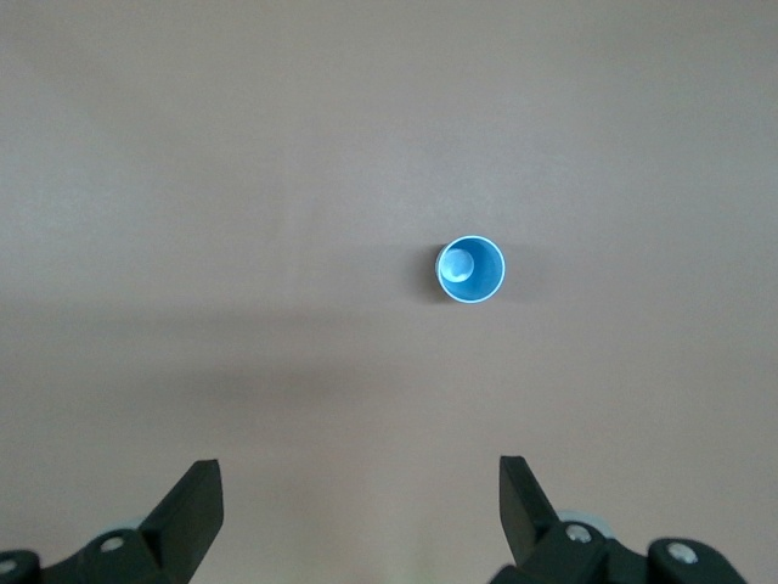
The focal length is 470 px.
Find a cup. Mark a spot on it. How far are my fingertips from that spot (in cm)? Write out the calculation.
Where the fingertips would meet: at (361, 465), depth ≈ 16.4 cm
Cup: at (471, 264), depth ≈ 63.4 cm
Forward = object depth - fingertip depth = 63.4 - 16.4 = 47.0 cm
Right of the fingertips ≈ 11.7 cm
Down from the fingertips ≈ -9.9 cm
Distance = √(forward² + right² + down²) = √(47.0² + 11.7² + (-9.9)²) = 49.4 cm
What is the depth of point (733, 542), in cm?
71.3
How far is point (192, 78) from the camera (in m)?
0.62
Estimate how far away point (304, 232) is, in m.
0.64
